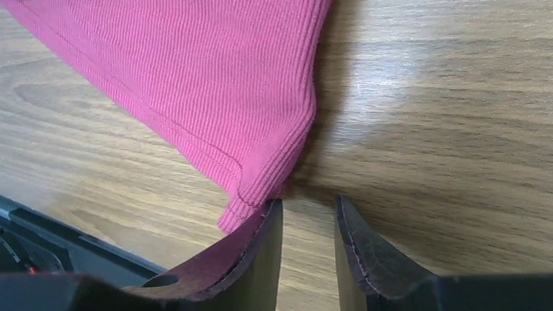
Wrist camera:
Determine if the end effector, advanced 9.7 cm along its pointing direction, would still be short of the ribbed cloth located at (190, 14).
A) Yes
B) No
B
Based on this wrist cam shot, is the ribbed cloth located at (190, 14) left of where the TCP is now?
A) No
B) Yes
B
